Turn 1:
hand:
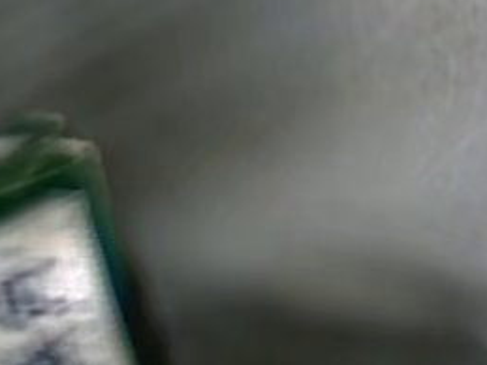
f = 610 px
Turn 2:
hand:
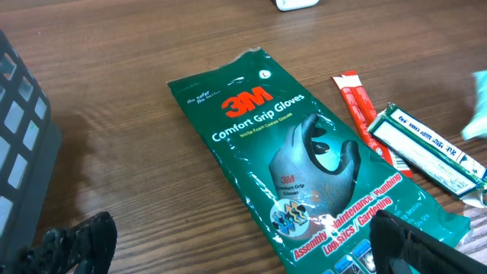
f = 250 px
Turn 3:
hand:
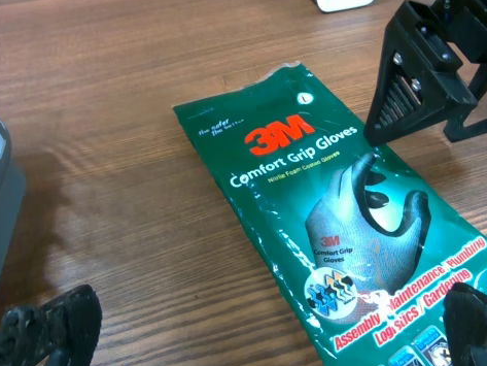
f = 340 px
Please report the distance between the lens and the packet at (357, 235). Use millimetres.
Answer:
215
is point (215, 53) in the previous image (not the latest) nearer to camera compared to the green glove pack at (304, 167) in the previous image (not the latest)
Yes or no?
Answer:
no
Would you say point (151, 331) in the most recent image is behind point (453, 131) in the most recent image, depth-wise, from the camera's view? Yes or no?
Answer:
no
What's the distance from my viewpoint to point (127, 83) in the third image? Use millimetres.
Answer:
370
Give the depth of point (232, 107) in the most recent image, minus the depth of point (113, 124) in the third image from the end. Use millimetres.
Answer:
216
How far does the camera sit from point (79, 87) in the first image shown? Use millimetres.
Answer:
92
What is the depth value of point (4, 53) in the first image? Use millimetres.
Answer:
91
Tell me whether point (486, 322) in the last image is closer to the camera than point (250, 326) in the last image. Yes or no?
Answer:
yes
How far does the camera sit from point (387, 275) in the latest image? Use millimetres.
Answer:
195
